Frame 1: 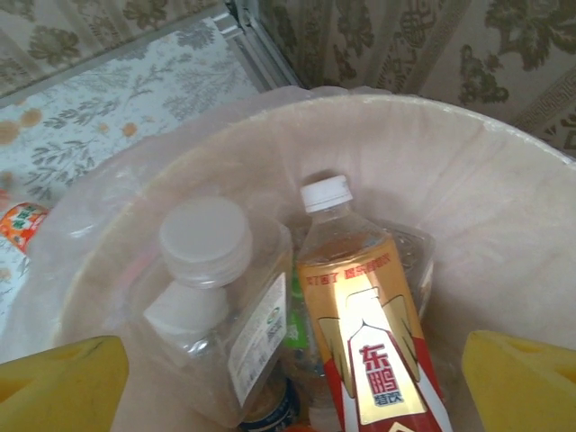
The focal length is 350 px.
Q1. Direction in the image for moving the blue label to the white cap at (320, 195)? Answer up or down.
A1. Up

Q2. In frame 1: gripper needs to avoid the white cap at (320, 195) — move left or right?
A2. Left

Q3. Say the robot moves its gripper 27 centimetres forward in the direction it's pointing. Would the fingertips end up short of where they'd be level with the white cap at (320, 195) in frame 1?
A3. No

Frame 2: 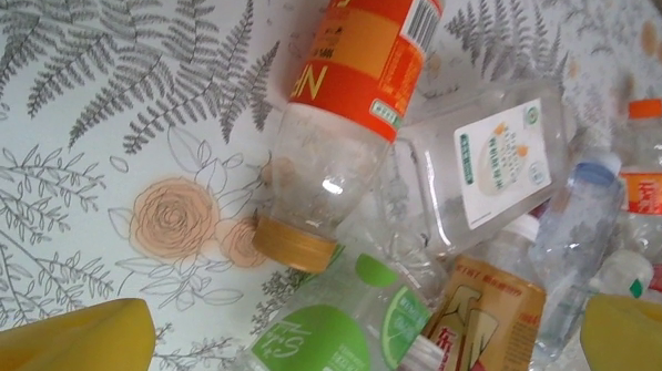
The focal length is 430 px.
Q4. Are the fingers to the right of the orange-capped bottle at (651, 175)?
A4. No

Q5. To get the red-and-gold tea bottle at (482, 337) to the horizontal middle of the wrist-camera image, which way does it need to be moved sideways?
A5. Left

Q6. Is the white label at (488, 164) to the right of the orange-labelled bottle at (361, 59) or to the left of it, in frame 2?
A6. Right

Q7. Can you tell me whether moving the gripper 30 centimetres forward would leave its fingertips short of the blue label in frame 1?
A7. No

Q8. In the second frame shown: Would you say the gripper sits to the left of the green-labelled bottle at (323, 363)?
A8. No

